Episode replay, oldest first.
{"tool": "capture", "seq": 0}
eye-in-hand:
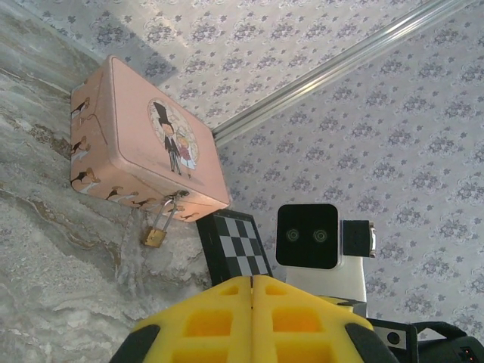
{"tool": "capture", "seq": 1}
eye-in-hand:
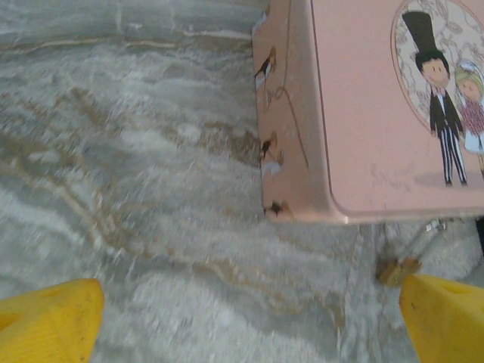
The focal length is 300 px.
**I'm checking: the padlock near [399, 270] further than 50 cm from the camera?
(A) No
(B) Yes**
A

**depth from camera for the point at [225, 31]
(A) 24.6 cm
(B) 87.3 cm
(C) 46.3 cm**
A

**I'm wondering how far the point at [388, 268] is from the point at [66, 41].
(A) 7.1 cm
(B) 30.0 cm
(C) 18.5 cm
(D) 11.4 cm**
B

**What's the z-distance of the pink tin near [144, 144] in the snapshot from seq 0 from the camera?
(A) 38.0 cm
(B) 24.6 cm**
A

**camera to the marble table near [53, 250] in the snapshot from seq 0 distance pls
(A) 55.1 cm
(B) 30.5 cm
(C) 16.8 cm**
B

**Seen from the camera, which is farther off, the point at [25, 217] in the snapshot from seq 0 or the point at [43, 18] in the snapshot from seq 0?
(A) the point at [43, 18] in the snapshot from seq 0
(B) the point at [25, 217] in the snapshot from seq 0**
A

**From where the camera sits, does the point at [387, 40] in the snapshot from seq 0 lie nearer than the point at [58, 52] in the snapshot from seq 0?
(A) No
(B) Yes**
A

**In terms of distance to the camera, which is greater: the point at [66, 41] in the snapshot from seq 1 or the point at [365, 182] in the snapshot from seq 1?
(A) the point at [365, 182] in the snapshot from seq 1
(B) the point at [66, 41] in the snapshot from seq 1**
B

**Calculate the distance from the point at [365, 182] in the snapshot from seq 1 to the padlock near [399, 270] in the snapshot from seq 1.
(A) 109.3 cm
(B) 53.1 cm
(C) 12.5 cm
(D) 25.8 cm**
C

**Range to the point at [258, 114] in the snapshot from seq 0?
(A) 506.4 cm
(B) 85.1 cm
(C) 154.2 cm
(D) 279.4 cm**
B

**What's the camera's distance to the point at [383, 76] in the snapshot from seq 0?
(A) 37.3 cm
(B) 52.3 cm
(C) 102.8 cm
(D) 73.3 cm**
D

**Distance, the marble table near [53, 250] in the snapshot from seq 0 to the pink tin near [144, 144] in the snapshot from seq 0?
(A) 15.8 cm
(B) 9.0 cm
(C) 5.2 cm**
A

